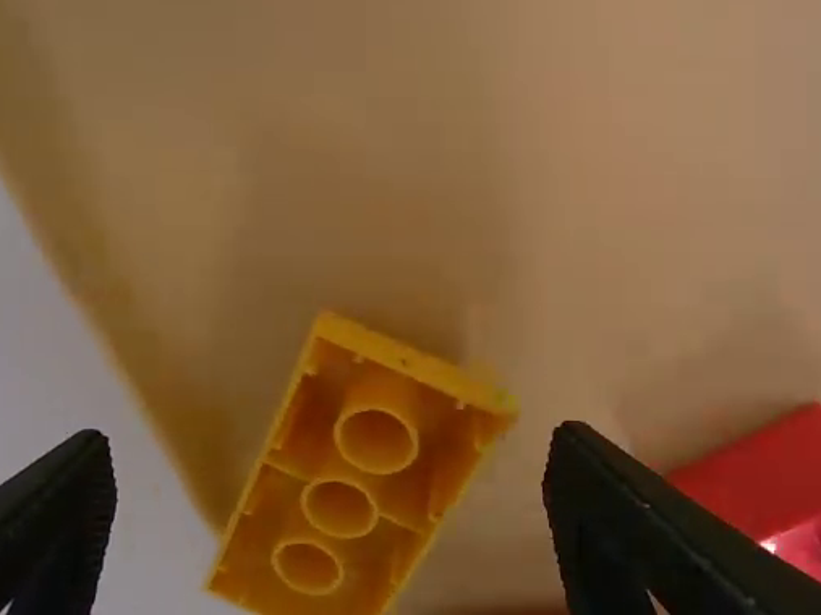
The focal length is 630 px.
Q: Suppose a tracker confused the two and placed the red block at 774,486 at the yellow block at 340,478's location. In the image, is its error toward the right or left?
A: Left
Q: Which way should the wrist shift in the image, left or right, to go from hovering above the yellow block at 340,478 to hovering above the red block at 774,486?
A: Right
